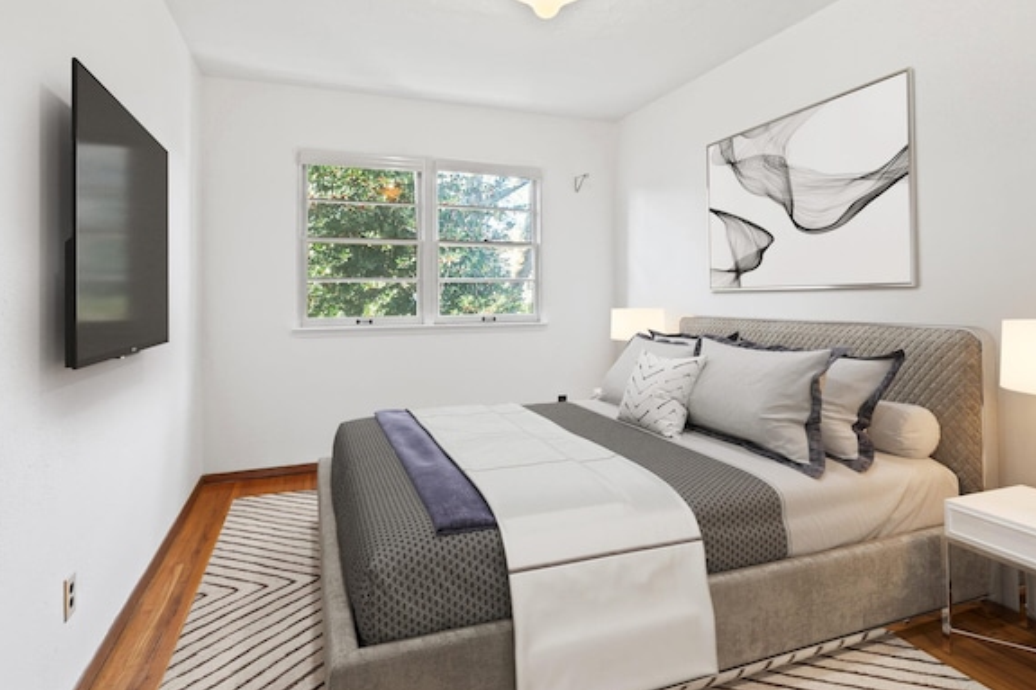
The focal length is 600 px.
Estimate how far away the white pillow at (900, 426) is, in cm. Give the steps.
Opposite edges: (867, 430), (941, 430)
Physical size ≈ 29.2 cm
Size in pixels = 941 − 867 = 74 px
Depth = focal length × physical size ÷ size in pixels = 600 × 29.2 ÷ 74 = 236.8 cm
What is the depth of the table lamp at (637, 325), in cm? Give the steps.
Opposite edges: (610, 325), (665, 325)
Physical size ≈ 39.7 cm
Size in pixels = 665 − 610 = 55 px
Depth = focal length × physical size ÷ size in pixels = 600 × 39.7 ÷ 55 = 433.1 cm
